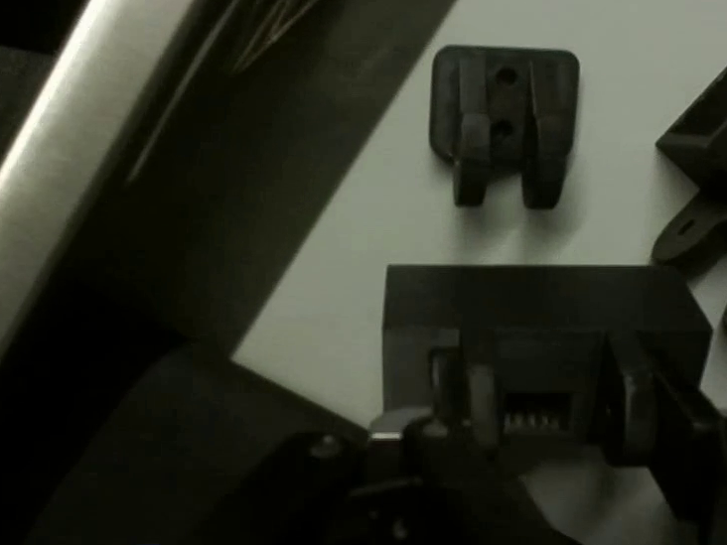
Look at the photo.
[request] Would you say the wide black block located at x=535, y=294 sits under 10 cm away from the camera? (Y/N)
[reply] N
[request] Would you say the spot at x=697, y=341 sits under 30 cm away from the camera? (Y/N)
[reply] Y
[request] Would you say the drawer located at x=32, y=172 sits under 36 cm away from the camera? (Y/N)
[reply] Y
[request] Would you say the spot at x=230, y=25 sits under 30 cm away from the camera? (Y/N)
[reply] Y
